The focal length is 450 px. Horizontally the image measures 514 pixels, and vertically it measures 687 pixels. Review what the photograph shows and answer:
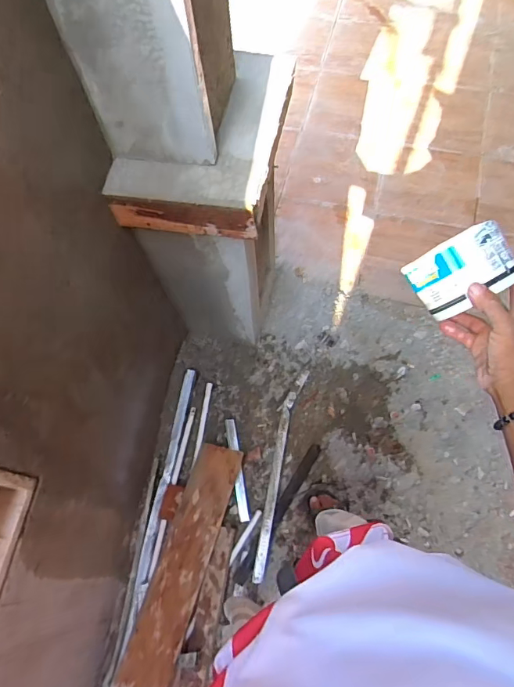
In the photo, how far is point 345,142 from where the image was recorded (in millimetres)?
1827

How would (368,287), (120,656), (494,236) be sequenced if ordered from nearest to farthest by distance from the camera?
(494,236) < (120,656) < (368,287)

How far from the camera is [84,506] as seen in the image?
3.195 ft

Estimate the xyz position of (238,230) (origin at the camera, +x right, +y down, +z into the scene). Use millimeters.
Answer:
(-37, -224, 902)

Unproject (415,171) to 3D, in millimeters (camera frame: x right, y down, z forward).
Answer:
(601, -651, 1718)

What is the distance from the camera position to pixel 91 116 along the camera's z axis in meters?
0.810

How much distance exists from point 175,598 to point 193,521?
0.600ft

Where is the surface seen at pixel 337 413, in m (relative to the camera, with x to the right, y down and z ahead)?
(0.246, 0.213, 1.382)

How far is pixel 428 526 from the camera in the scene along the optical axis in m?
1.222

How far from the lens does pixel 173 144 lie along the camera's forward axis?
84.3cm

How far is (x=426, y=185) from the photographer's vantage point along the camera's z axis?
1.711m

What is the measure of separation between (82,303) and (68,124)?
0.306m

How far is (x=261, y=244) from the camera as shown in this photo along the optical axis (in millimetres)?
1417

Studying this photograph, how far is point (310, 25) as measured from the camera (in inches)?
80.34

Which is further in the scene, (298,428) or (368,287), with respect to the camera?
(368,287)

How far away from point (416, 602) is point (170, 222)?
0.794 m

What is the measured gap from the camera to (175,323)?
140.6 cm

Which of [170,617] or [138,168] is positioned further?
[170,617]

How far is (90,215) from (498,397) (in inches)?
28.66

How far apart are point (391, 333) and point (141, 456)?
0.867 meters

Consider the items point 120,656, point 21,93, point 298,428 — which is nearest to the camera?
point 21,93

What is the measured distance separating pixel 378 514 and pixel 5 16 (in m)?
1.306

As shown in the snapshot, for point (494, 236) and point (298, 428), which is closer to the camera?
point (494, 236)
